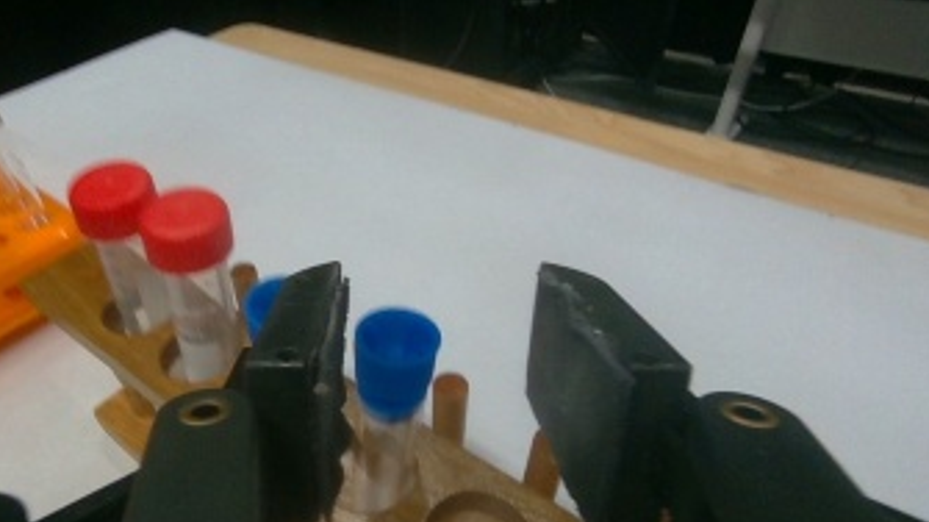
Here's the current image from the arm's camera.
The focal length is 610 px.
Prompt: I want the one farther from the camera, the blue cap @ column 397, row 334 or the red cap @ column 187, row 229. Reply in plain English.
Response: As for the blue cap @ column 397, row 334 and the red cap @ column 187, row 229, the farther away is the red cap.

